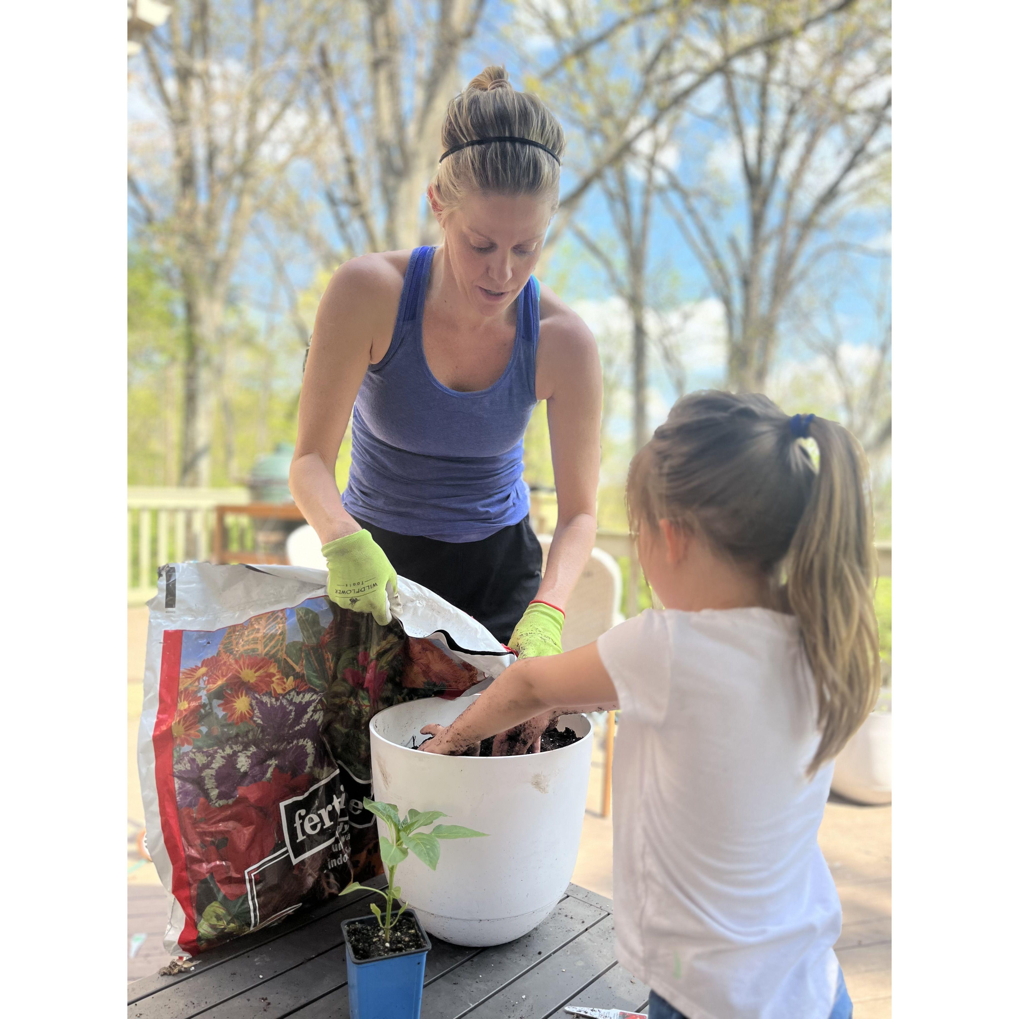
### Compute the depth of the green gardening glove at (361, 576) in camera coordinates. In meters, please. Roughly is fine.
I'd say 1.59 meters.

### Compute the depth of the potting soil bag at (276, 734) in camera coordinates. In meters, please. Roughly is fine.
I'd say 1.59 meters.

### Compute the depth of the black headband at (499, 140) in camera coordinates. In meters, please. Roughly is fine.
I'd say 1.57 meters.

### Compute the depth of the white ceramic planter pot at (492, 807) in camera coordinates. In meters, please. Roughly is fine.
I'd say 1.44 meters.

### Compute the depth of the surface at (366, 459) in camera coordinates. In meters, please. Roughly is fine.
I'd say 1.81 meters.

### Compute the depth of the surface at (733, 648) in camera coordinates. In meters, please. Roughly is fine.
I'd say 1.27 meters.

